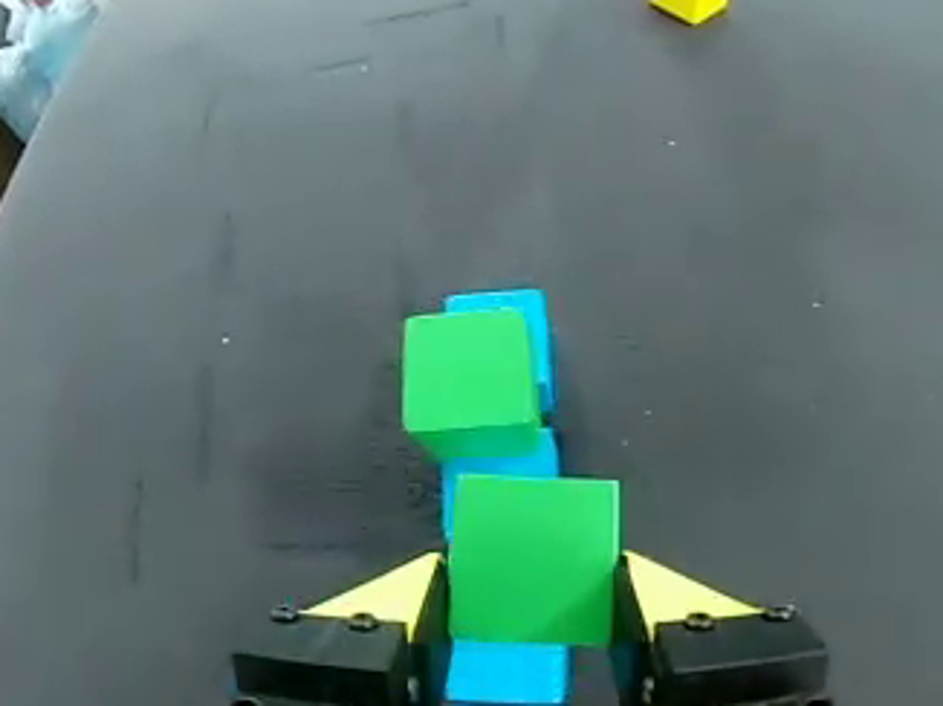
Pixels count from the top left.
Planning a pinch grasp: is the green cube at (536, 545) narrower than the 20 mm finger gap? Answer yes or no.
no
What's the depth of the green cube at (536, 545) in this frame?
10.7 cm
